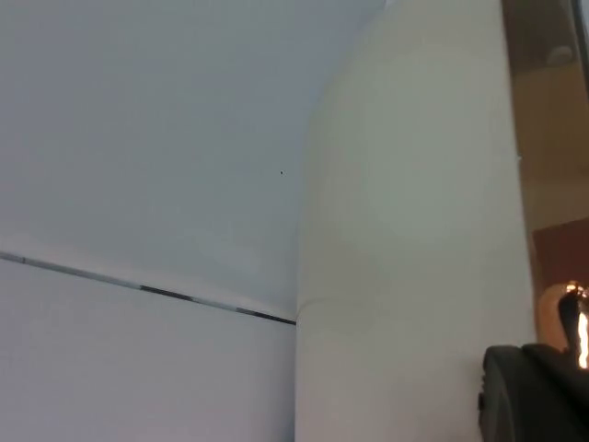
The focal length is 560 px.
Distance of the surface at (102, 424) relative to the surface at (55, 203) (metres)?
~0.139 m
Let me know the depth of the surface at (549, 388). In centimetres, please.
~9.7 cm
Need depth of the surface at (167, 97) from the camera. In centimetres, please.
~35.1 cm
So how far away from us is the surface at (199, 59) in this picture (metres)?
~0.366 m
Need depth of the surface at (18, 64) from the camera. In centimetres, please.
~27.9 cm
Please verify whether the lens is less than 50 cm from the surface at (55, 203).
yes
